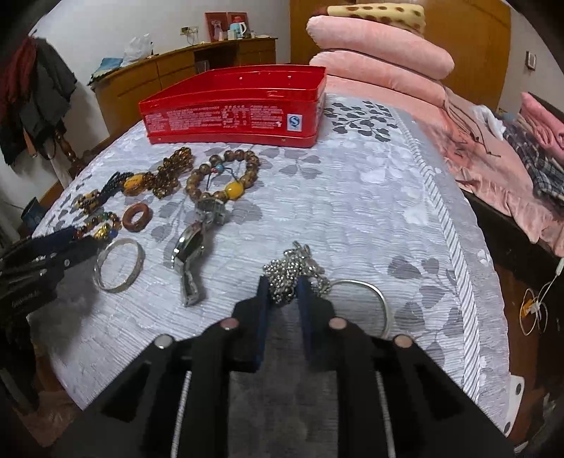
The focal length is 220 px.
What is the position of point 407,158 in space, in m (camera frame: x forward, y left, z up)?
(0.225, -0.153, 0.090)

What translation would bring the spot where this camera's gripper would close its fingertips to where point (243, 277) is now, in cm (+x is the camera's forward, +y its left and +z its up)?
(0.2, 2.6, 0.7)

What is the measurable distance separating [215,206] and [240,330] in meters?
0.105

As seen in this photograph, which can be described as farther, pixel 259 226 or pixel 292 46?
pixel 292 46

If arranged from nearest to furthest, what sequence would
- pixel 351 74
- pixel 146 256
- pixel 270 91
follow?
pixel 146 256, pixel 270 91, pixel 351 74

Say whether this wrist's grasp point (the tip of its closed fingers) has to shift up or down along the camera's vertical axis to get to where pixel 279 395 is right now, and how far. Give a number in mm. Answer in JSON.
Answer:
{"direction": "down", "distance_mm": 45}

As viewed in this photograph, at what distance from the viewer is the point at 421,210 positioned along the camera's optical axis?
16.6 cm

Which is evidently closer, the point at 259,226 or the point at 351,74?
the point at 259,226

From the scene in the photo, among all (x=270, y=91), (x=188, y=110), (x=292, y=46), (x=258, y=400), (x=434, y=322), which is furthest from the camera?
(x=292, y=46)

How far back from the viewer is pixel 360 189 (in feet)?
0.605

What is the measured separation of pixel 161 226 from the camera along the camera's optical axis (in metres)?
0.159

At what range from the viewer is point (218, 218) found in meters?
0.155

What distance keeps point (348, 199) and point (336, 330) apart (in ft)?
0.416

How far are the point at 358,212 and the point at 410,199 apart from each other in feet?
0.201

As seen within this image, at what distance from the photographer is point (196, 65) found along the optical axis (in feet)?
4.565

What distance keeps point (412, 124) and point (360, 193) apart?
268 millimetres

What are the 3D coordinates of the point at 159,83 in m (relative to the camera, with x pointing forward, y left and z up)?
(1.161, 0.953, 1.134)

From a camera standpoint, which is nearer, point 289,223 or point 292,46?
point 289,223

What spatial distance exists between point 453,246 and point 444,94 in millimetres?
925

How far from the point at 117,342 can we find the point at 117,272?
0.057 meters

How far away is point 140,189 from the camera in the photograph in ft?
0.622

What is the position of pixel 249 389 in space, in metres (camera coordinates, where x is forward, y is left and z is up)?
(0.087, 0.017, -0.079)

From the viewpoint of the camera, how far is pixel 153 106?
0.213 metres

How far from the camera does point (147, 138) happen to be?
281 mm

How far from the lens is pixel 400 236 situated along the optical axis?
149 millimetres

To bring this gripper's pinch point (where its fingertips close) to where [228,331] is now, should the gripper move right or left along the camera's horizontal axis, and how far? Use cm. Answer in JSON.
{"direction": "left", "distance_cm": 2.1}

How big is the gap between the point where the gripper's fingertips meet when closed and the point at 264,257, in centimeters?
2.7
